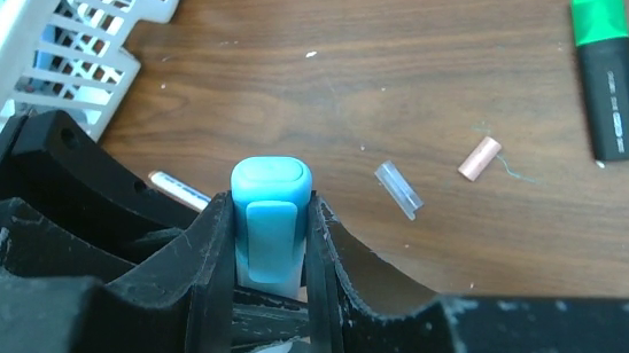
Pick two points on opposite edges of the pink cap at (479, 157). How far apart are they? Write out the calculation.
True size ≈ 3.0 cm
Edge pixels: (464, 176), (494, 141)
Apparent size = √((494 - 464)² + (176 - 141)²) = 46 px
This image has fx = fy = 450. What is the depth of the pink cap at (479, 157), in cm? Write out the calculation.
Distance from the camera = focal length · true size / apparent size = 450 · 3.0 / 46 = 29.3 cm
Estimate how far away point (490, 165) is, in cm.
30.4
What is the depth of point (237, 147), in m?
0.39
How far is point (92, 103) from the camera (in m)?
0.40
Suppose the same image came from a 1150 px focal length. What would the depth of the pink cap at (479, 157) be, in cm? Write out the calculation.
Distance from the camera = focal length · true size / apparent size = 1150 · 3.0 / 46 = 75.0 cm
